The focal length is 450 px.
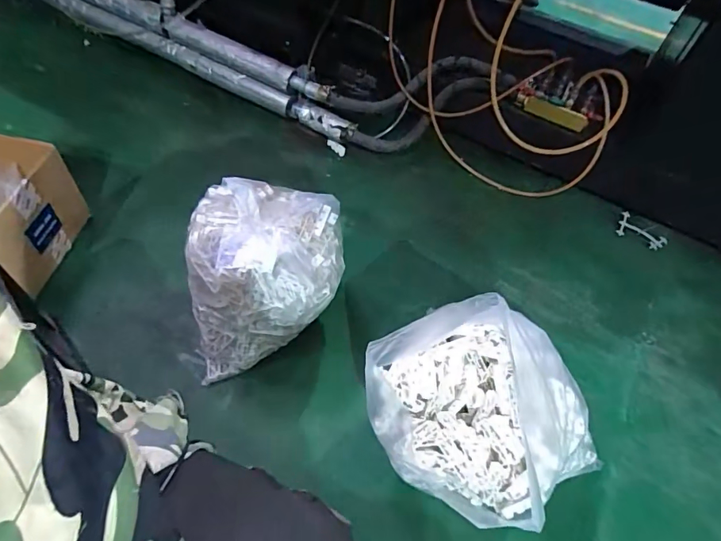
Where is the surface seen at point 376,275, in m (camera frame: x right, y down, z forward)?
(0.040, 0.013, 1.146)

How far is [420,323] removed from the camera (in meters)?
0.666

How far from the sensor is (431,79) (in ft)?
4.518

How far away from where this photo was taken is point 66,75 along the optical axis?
1.676 m

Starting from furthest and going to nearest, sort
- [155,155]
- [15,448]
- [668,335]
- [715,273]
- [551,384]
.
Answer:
1. [155,155]
2. [715,273]
3. [668,335]
4. [551,384]
5. [15,448]

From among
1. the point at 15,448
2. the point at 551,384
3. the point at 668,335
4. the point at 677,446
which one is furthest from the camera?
the point at 668,335

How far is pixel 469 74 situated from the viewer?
4.568 ft

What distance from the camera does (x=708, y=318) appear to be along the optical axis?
1171 mm

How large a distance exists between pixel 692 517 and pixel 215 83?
5.595 feet

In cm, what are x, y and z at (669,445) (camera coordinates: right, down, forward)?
(65.2, 36.9, 95.0)

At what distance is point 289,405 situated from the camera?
0.913m

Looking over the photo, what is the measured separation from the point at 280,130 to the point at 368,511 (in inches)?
44.31

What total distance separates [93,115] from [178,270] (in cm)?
87.2

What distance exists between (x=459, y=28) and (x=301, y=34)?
0.489 m

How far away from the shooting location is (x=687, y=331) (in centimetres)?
114.5

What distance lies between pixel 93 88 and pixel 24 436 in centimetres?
183.5

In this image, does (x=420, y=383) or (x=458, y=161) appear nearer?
(x=420, y=383)

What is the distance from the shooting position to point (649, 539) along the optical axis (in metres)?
0.839

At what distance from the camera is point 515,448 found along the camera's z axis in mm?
712

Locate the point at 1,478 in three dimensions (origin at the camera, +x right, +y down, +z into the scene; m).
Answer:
(-0.142, 0.083, 0.179)

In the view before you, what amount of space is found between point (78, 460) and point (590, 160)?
1.343m

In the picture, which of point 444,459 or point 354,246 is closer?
point 444,459

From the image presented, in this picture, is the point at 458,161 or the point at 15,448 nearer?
the point at 15,448
